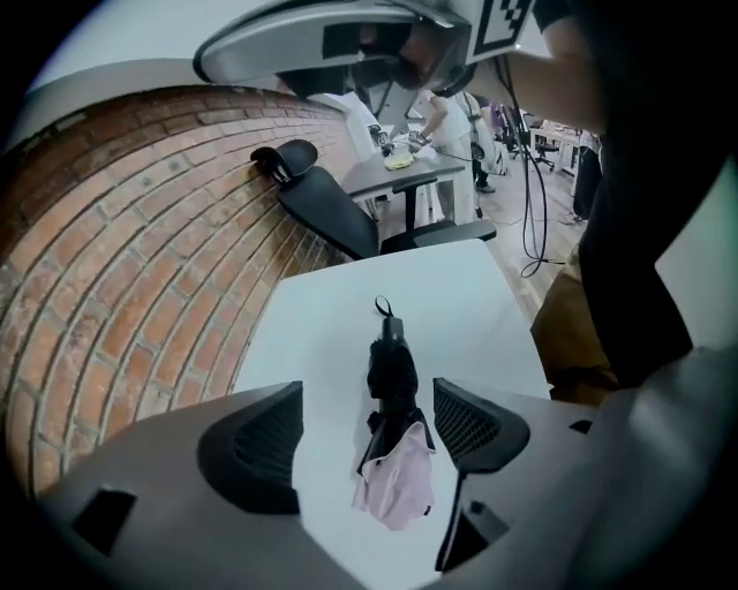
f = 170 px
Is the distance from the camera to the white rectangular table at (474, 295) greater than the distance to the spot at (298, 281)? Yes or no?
no
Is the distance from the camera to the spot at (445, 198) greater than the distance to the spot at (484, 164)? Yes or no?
no
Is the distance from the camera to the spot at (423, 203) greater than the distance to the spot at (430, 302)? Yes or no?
yes
